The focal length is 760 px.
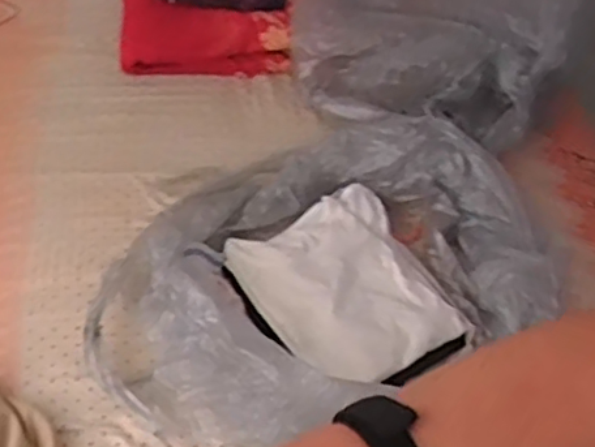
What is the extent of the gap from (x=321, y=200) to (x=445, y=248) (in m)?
0.23

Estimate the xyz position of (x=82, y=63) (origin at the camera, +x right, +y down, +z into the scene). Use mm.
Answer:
(-476, -356, 1643)

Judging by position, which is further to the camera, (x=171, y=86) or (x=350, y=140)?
(x=171, y=86)

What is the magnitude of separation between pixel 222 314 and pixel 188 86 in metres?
0.65

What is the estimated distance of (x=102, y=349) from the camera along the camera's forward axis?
1.25 meters

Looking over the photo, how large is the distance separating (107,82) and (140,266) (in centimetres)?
49.3

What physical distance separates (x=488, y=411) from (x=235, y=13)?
4.156 ft

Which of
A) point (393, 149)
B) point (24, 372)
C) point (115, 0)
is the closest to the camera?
point (24, 372)

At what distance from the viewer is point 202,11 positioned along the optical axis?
1521mm

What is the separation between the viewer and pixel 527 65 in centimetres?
132.9

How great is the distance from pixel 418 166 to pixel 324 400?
0.48 meters

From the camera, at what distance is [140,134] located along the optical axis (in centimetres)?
148.9

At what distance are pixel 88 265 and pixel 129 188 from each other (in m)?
0.18

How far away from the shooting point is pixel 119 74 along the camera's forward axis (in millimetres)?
1605

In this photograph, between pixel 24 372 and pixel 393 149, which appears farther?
pixel 393 149

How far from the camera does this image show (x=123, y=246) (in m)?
1.36

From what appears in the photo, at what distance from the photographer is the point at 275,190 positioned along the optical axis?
136.2 cm

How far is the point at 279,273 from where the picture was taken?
1285 mm

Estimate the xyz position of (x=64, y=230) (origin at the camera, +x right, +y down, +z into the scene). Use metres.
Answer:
(-0.425, 0.012, 1.367)

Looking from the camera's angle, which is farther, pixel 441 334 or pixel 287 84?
pixel 287 84

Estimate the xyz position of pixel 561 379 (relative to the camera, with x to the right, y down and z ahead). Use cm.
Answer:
(12.4, 7.3, 37.2)

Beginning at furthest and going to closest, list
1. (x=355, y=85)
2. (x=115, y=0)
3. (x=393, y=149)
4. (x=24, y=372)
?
(x=115, y=0), (x=355, y=85), (x=393, y=149), (x=24, y=372)

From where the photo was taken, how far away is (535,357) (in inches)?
15.03
